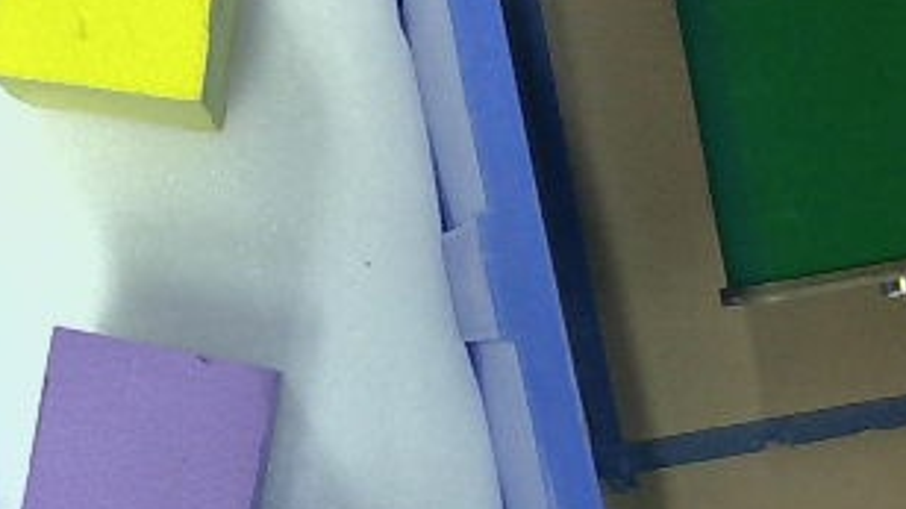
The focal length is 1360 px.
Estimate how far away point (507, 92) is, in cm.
30.8
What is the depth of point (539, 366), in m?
0.310
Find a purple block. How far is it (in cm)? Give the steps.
Pixel: (148, 454)
Edge pixels: (35, 441), (260, 484)
Size in the image = sqrt((260 - 35)**2 + (484 - 441)**2) = 229 px
Actual size ~ 6.0 cm
Distance = focal length * actual size / size in the image = 1360 * 6.0 / 229 = 35.6 cm
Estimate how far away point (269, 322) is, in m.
0.413
